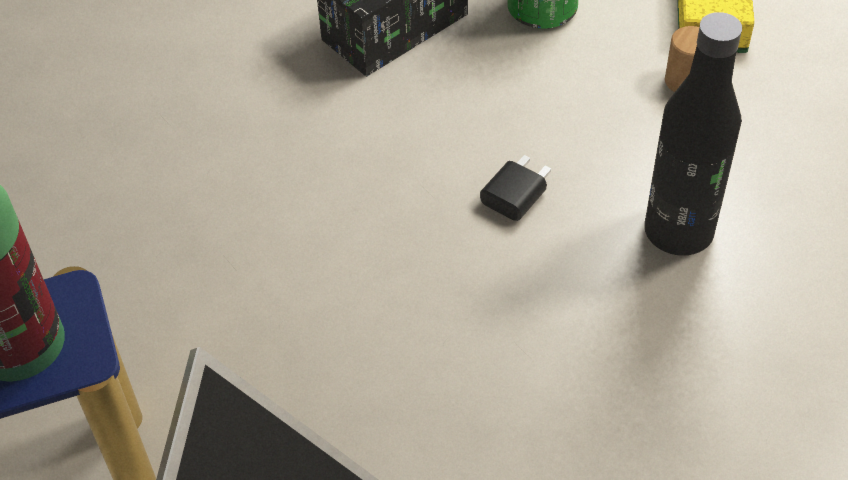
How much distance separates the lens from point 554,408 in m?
1.019

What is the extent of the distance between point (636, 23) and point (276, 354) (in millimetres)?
502

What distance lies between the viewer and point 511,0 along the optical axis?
50.23 inches

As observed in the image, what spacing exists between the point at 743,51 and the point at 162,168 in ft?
1.827

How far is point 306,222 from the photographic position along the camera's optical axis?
114.0 cm

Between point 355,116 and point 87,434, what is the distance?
15.23 inches

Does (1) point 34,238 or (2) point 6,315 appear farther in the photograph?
(1) point 34,238

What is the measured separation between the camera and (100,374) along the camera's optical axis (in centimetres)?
83.5

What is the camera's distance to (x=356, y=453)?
0.999 m

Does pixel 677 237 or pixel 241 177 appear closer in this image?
pixel 677 237

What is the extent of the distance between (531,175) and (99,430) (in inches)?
17.71

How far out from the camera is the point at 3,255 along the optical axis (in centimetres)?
75.3

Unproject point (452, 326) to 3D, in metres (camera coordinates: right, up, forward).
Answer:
(0.023, -0.070, 1.069)

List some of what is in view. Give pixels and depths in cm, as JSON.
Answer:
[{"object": "charger", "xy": [514, 189], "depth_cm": 113.2}]

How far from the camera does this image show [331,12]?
1.232 metres

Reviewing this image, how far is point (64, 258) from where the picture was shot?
1122mm

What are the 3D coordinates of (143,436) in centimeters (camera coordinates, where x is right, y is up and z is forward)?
(-21.6, -15.1, 101.2)
